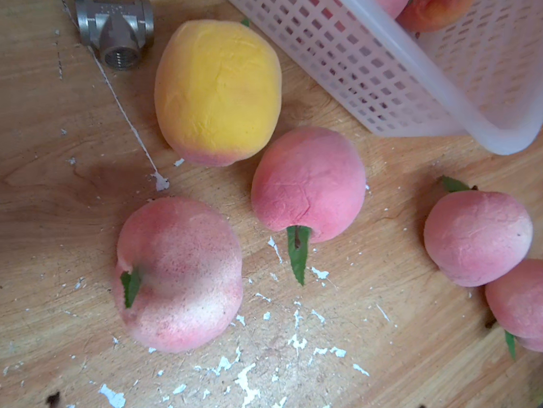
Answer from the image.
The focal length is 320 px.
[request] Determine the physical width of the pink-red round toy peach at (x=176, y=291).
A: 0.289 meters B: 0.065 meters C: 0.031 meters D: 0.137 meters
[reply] B
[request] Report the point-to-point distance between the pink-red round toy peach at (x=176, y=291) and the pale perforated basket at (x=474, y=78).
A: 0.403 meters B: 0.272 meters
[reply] B
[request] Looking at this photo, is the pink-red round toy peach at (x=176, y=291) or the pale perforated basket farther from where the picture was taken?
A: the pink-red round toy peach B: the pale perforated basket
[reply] B
